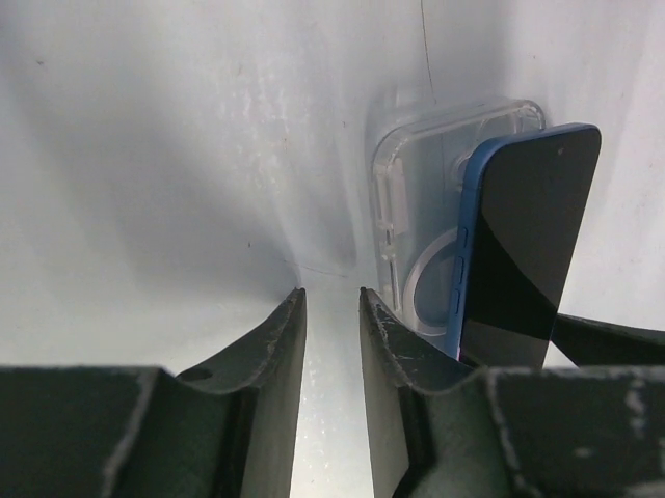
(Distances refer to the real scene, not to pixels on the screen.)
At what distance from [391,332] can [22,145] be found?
104mm

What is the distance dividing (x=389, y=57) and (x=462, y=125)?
42mm

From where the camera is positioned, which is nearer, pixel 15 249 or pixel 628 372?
pixel 628 372

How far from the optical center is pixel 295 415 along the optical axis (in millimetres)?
114

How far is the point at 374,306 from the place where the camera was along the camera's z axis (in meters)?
0.123

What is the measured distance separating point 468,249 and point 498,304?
0.040 meters

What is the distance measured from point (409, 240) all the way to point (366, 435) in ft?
0.342

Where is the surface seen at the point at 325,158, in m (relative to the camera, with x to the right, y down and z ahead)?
(-0.004, -0.032, 0.137)

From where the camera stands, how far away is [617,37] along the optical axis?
17.5cm

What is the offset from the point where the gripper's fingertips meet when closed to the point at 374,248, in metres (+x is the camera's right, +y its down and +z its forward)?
(0.017, -0.019, 0.011)

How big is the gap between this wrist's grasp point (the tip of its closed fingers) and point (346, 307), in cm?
1.8

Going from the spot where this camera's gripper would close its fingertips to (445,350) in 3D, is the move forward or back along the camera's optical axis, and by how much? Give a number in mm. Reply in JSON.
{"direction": "forward", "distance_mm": 49}

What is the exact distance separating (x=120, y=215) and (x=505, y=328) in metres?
0.176

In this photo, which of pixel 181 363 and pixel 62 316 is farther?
pixel 181 363

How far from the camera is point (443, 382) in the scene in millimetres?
69

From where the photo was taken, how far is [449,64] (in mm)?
144

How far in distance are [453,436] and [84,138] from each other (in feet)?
0.368

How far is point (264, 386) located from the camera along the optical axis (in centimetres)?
6.6

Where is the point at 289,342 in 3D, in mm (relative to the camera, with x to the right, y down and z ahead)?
(-12, 22, 98)

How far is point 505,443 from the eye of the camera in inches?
1.25

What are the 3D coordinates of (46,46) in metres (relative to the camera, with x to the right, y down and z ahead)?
(-0.070, -0.049, 0.095)

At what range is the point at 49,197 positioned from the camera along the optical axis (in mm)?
107

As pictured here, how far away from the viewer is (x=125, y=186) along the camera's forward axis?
4.48 inches

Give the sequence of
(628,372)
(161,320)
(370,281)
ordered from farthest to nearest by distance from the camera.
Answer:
1. (370,281)
2. (161,320)
3. (628,372)

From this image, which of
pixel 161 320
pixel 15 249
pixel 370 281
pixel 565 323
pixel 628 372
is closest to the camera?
pixel 628 372

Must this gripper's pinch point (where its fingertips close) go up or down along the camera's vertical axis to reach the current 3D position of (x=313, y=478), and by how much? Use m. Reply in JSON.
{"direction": "down", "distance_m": 0.094}
